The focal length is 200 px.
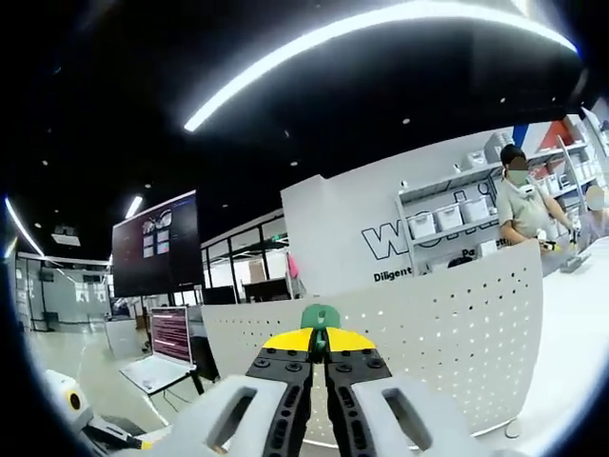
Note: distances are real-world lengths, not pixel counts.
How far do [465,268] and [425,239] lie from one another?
6.192ft

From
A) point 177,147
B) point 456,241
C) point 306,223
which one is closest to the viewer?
point 177,147

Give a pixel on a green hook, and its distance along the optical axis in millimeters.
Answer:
[320,318], 119 millimeters

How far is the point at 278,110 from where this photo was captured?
1888 millimetres

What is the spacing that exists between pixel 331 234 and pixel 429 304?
259.7 cm

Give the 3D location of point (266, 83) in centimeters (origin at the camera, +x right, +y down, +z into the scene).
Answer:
(-48.0, -145.3, 150.4)

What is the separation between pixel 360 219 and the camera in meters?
2.82

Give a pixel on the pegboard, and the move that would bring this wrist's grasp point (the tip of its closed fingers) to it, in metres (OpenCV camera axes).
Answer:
(428,333), offset (0.143, 0.082, 0.094)

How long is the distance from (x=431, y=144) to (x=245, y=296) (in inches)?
181.01

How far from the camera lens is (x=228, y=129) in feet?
6.43

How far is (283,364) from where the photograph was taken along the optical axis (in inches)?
2.55

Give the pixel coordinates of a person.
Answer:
(525, 202)

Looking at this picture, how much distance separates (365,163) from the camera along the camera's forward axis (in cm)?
295.9

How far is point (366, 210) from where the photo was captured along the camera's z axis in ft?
9.16

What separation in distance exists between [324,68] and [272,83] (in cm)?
51.8

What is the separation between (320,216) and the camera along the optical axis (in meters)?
2.93

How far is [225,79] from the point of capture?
129.2 centimetres

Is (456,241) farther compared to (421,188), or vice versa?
(456,241)

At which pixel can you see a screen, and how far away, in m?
(157, 243), 0.584 m

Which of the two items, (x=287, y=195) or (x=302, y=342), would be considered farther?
(x=287, y=195)

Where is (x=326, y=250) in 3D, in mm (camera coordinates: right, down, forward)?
(143, 238, 2824)
